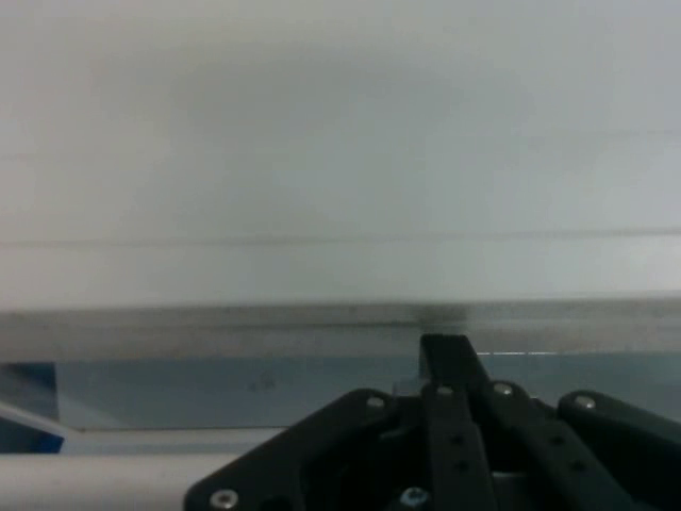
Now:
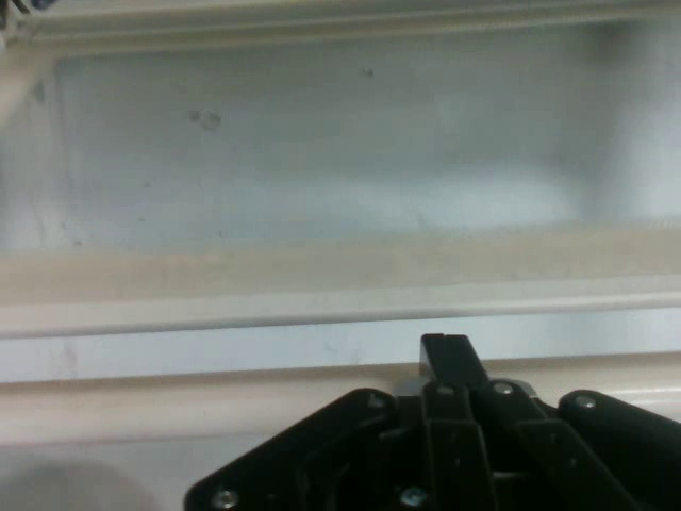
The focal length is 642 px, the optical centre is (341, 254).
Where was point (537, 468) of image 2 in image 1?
on the gripper
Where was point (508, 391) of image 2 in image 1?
on the gripper
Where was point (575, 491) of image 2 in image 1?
on the gripper
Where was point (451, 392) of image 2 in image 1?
on the gripper
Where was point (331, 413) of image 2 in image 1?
on the gripper
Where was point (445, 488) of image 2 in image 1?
on the gripper
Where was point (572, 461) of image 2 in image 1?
on the gripper
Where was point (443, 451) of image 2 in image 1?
on the gripper
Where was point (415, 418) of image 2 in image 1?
on the gripper
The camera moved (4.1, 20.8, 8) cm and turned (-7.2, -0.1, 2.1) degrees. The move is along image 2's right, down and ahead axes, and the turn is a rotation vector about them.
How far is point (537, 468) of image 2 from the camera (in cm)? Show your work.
Match in image 1: it moves with the camera, so can't triangulate
Depth by eye ≈ 10.5 cm
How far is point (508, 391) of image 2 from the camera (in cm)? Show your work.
Match in image 1: it moves with the camera, so can't triangulate
Depth by eye ≈ 13.8 cm
